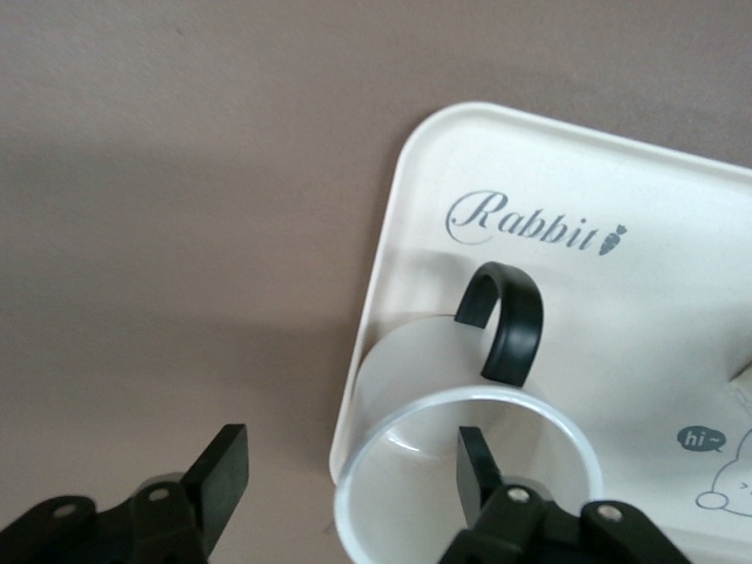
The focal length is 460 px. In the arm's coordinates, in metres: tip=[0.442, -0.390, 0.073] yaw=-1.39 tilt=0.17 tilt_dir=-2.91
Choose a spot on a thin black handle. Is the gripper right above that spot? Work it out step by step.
Thin black handle: pixel (495, 282)
Going straight down, the gripper lands at: (351, 459)
Gap right in the image ≈ 0.055 m
Gap up in the image ≈ 0.058 m
Image right, in the arm's axes = (cos(yaw), sin(yaw)) = (cos(-1.39), sin(-1.39)) = (0.180, -0.984)
Image up, in the arm's axes = (-sin(yaw), cos(yaw)) = (0.984, 0.180)
Move = gap right · image right + gap up · image up = 0.055 · (0.180, -0.984) + 0.058 · (0.984, 0.180) = (0.067, -0.044) m
Goal = tip + move = (0.442, -0.390) + (0.067, -0.044) = (0.509, -0.434) m
Distance to move = √(0.067² + (-0.044)²) = 0.080 m
Lined up (within 0.02 m)? 0.080 ≥ 0.02, so no
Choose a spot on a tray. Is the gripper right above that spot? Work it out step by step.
Tray: pixel (630, 232)
Going straight down, the gripper lands at: (351, 459)
Gap right in the image ≈ 0.134 m
Gap up in the image ≈ 0.069 m
Image right, in the arm's axes = (cos(yaw), sin(yaw)) = (cos(-1.39), sin(-1.39)) = (0.180, -0.984)
Image up, in the arm's axes = (-sin(yaw), cos(yaw)) = (0.984, 0.180)
Move = gap right · image right + gap up · image up = 0.134 · (0.180, -0.984) + 0.069 · (0.984, 0.180) = (0.092, -0.119) m
Goal = tip + move = (0.442, -0.390) + (0.092, -0.119) = (0.534, -0.509) m
Distance to move = √(0.092² + (-0.119)²) = 0.150 m
Lined up (within 0.02 m)? 0.150 ≥ 0.02, so no
